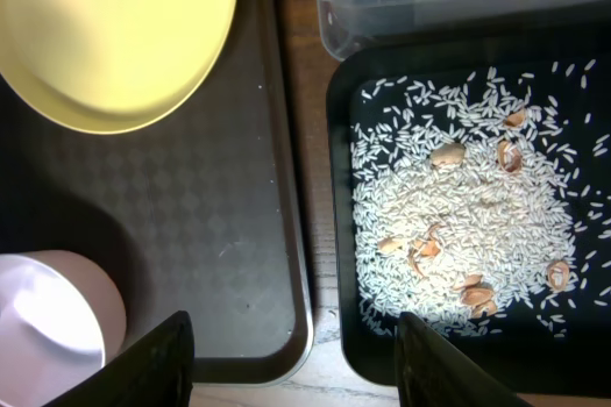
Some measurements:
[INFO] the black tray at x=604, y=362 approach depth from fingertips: 9 centimeters
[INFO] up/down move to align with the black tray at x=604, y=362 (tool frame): down: 11 centimeters
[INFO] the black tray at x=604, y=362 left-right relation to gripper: right
